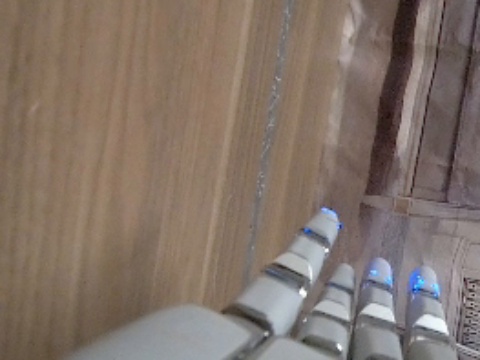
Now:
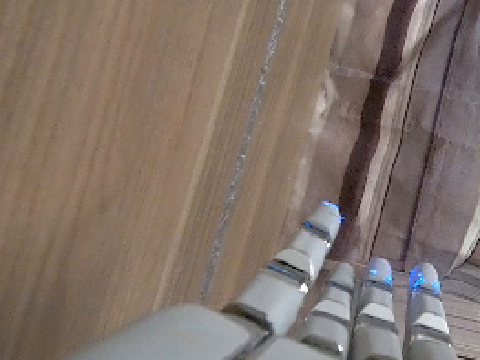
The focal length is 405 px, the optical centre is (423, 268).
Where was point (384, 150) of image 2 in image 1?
[419, 72]
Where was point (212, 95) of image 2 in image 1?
[243, 1]
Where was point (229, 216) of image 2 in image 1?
[269, 146]
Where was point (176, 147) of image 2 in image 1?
[212, 58]
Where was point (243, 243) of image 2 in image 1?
[285, 178]
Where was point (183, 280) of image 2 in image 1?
[233, 211]
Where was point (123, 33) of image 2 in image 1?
out of view
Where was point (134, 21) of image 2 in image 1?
out of view
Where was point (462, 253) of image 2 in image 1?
out of view
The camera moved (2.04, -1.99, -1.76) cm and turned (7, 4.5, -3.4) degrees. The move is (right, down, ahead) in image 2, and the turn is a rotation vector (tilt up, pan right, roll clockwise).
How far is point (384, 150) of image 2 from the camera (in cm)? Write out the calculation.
Same point in image 1: (419, 72)
Lens distortion: small, but non-square pixels can throw off triangulation
Depth ≈ 61.8 cm
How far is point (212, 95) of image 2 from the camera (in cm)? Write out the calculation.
Same point in image 1: (243, 1)
Lens distortion: small, but non-square pixels can throw off triangulation
Depth ≈ 28.1 cm
